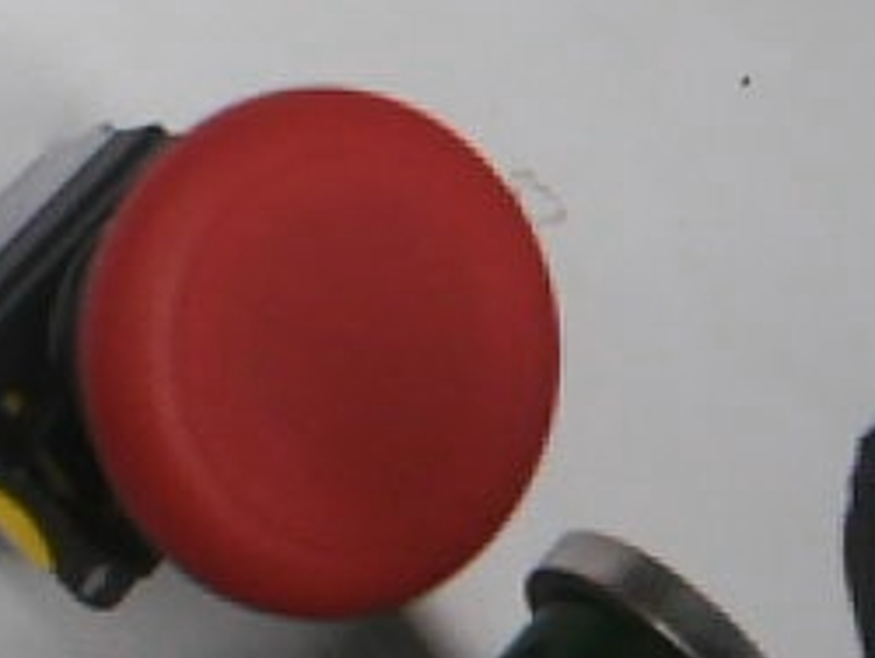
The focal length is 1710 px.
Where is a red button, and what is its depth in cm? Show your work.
Pixel: (316, 320)
Edges: (318, 92), (318, 614)
Size in the image = 614 - 92 = 522 px
Actual size ≈ 3.8 cm
Depth = focal length · actual size / size in the image = 1710 · 3.8 / 522 = 12.4 cm
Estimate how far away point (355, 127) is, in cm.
13.0
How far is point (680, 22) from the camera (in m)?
0.240
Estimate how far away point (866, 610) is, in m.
0.114
